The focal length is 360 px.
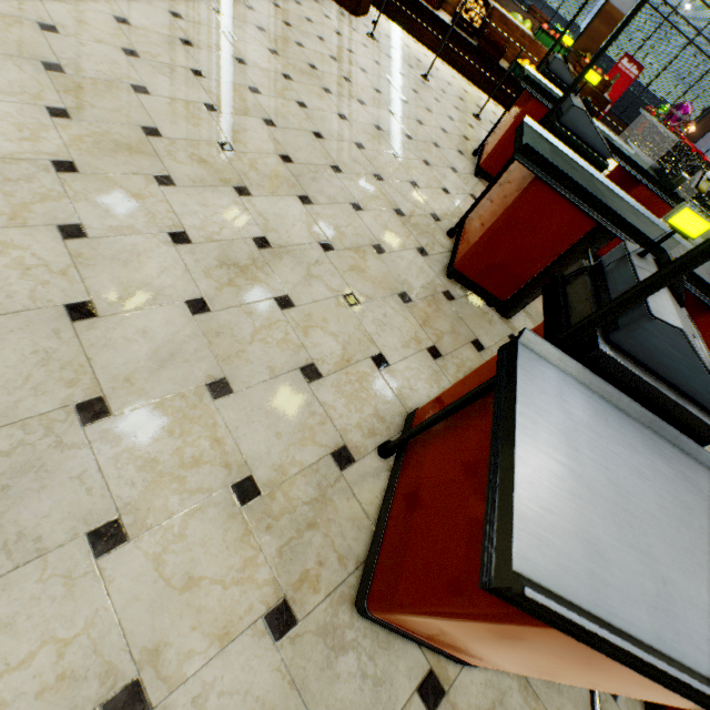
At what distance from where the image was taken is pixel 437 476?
1272mm

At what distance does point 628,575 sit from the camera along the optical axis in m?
0.67

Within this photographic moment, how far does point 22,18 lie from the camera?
219cm

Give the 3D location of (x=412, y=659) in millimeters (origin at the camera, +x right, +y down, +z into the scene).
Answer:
(212, 1129, 1316)

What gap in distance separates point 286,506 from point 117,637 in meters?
0.60

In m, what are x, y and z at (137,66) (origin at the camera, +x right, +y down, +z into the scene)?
(-1.50, -1.99, 2.45)

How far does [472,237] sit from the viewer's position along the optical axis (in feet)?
8.71

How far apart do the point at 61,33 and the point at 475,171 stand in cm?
382

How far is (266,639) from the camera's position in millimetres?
1161

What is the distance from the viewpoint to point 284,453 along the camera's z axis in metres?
1.51

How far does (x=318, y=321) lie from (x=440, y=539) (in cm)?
126

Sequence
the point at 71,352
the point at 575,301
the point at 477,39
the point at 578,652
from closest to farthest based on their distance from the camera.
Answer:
the point at 578,652, the point at 575,301, the point at 71,352, the point at 477,39

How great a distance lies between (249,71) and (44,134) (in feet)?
6.57

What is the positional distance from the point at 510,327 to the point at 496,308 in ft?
0.62

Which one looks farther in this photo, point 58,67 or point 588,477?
point 58,67

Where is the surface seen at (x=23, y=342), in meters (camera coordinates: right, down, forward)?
(-1.21, -0.05, 1.29)

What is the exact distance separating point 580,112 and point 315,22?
406cm

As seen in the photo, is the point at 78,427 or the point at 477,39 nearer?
the point at 78,427

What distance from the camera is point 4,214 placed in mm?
1507

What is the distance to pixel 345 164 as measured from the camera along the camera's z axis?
3.02 m

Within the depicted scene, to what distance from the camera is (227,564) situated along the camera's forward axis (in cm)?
122

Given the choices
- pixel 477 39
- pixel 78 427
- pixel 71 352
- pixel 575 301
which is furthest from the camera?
pixel 477 39

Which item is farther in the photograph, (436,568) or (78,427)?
(78,427)
